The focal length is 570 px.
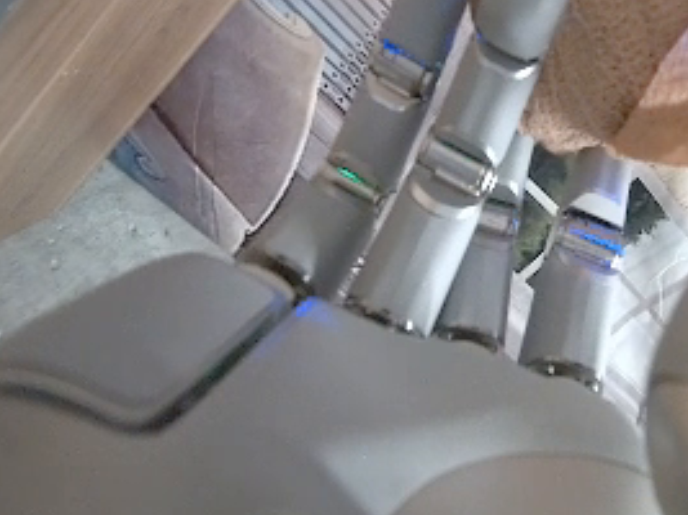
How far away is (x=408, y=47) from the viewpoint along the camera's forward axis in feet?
0.359

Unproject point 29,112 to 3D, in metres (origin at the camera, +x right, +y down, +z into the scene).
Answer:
(-0.197, -0.091, 0.442)

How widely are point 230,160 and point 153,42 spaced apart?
14.7 centimetres

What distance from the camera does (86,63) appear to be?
1.456 feet

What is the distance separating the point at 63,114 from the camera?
48.4cm

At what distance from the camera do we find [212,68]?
58.7cm

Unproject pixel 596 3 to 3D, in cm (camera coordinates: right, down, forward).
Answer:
(4.9, -4.6, 10.1)

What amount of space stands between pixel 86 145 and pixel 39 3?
0.796 feet

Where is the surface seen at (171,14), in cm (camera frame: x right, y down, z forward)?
(-12.3, -17.2, 47.3)

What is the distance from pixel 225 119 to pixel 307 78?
8.8cm

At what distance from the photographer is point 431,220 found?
104mm

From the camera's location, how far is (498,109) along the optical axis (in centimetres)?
10.2

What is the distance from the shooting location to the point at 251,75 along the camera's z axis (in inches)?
22.97

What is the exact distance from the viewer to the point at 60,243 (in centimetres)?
66.2

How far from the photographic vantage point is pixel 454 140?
104 millimetres

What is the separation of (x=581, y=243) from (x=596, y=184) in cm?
1.4
